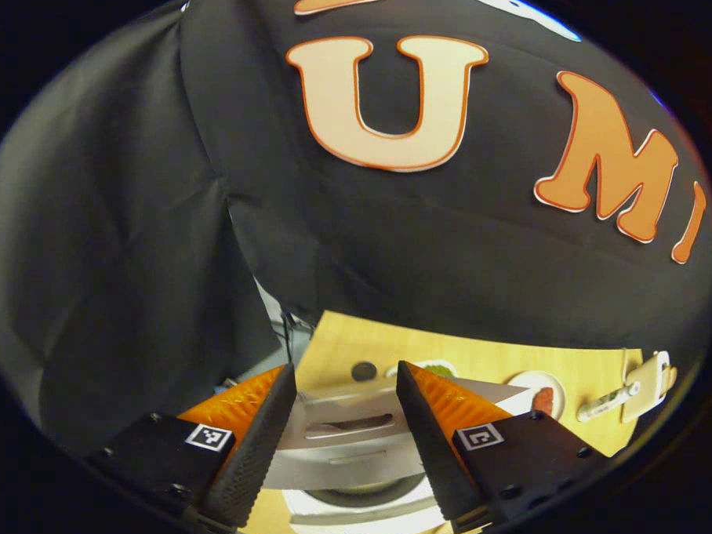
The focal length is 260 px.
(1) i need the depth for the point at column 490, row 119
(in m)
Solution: 0.273 meters
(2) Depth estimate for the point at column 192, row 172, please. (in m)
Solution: 0.473 meters
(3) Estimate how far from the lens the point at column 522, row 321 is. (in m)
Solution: 0.531 meters
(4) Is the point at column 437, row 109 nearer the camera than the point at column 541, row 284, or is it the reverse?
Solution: the point at column 437, row 109
